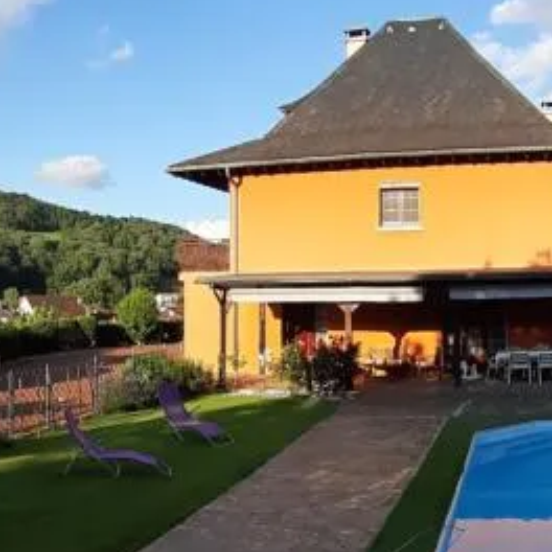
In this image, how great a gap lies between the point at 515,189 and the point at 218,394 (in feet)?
28.8

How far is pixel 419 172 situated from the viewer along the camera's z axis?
1037 inches

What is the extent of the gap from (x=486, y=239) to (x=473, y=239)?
30 cm

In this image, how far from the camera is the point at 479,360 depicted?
2577 cm

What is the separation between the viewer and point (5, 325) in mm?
36655

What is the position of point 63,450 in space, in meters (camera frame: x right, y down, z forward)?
(-3.22, 2.64, 15.54)

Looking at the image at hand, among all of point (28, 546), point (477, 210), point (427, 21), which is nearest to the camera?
point (28, 546)

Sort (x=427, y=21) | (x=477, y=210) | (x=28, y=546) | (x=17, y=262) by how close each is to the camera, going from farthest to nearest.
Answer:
(x=17, y=262), (x=427, y=21), (x=477, y=210), (x=28, y=546)

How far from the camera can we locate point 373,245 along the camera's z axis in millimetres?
26607

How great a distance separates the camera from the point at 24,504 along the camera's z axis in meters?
11.4

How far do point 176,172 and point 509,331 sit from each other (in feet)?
30.8

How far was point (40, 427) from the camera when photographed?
18.5 m

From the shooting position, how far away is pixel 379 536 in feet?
32.9

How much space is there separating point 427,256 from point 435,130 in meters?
3.14

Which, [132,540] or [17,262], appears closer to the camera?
[132,540]

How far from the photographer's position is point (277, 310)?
27.1 m

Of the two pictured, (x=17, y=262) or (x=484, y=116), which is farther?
(x=17, y=262)

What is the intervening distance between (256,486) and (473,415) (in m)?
6.95

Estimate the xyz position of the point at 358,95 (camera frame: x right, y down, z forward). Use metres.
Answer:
(2.19, -4.78, 28.84)

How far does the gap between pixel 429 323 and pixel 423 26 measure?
29.6ft

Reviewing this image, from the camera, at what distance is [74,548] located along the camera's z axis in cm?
942

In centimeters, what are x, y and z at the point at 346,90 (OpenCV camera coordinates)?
(188, -494, 2915)
